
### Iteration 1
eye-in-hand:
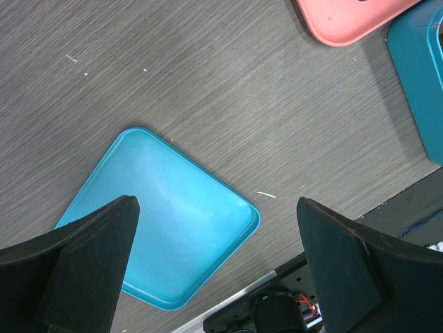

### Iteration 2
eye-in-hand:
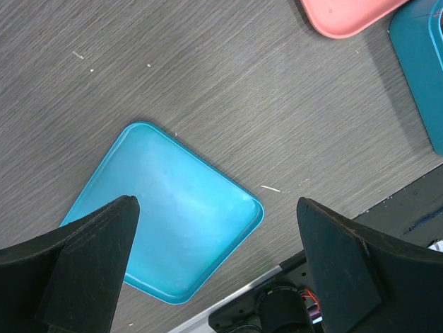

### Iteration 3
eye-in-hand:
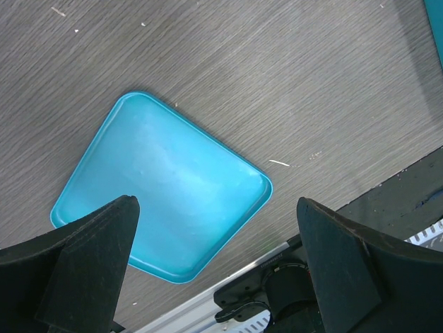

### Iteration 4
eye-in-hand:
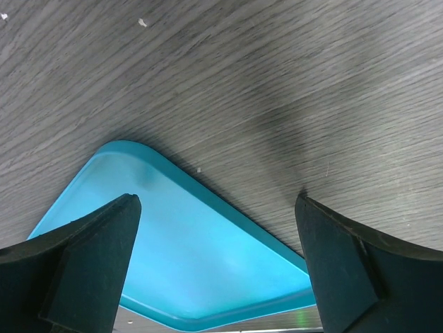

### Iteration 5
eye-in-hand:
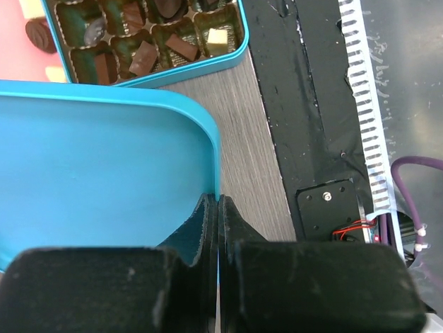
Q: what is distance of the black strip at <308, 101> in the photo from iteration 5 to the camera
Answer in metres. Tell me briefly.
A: Roughly 0.319 m from the viewpoint.
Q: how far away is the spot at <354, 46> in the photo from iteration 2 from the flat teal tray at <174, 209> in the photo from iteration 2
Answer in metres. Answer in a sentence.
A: The distance is about 0.259 m.
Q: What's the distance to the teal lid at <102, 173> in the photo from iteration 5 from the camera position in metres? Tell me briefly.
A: Approximately 0.146 m.
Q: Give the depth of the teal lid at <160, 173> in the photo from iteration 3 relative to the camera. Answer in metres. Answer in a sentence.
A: It's 0.295 m away.
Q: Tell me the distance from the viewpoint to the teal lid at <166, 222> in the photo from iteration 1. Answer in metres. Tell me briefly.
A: 0.324 m.
